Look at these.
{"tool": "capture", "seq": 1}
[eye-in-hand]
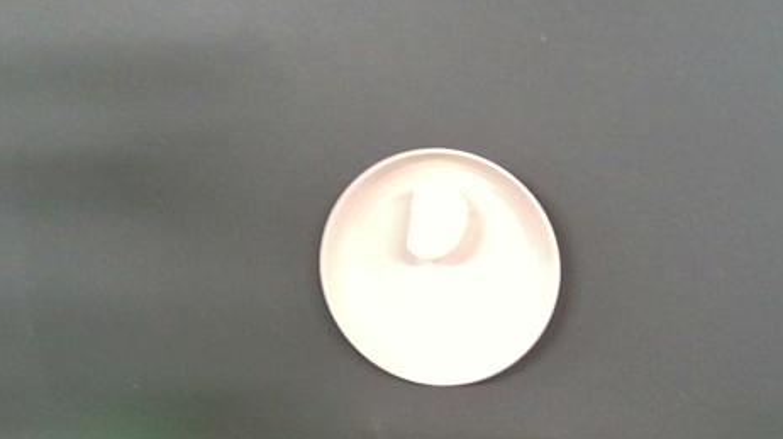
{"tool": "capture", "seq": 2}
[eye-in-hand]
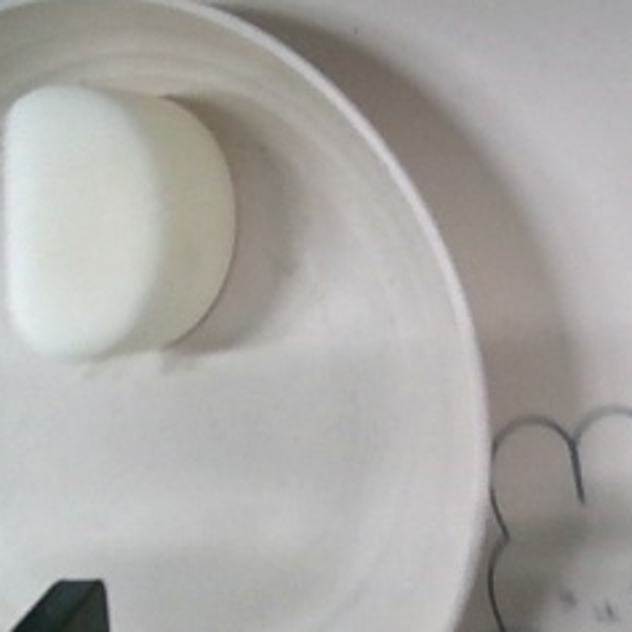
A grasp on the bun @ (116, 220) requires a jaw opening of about 49 millimetres.
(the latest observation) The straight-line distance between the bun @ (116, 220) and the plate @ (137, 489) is 83 millimetres.
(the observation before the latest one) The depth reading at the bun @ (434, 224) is 506 millimetres.
